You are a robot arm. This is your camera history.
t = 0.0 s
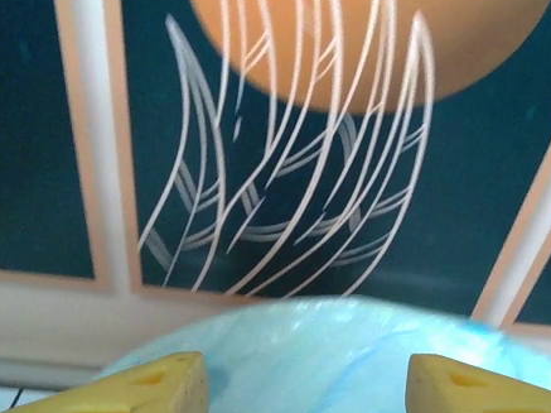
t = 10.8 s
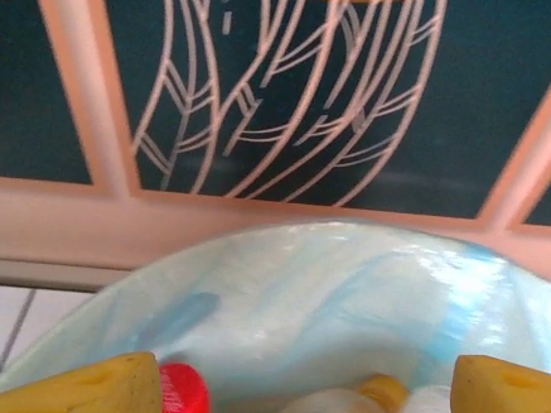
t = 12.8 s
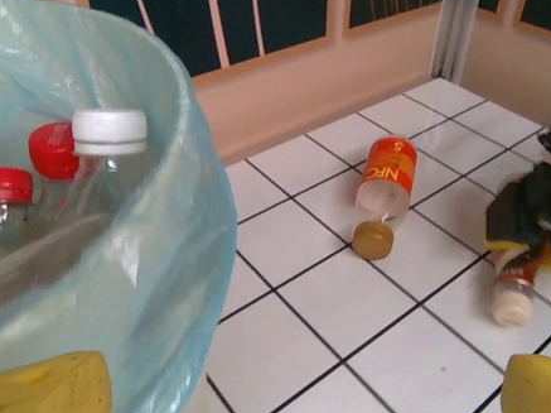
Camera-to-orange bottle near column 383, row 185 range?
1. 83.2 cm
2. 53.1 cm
2
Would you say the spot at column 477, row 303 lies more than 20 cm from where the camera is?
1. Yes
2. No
1
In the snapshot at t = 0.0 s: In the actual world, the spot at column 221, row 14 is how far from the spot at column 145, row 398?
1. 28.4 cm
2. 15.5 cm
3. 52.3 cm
1
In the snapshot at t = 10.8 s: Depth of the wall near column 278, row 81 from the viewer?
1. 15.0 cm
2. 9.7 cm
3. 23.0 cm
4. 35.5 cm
4
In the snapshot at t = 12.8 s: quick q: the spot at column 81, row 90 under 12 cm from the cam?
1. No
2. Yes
1
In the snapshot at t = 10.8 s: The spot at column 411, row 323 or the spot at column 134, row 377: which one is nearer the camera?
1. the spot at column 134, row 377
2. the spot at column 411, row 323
1
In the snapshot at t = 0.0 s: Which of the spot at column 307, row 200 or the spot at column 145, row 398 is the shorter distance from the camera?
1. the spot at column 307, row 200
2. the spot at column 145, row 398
2
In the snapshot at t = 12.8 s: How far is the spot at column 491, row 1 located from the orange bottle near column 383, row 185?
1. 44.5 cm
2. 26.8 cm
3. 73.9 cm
1
